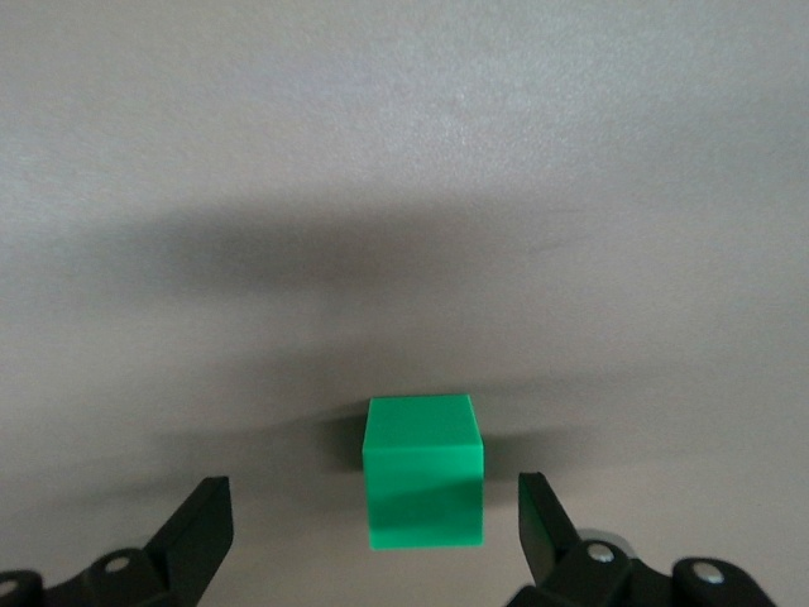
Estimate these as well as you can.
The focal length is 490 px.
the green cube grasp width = 34 millimeters.
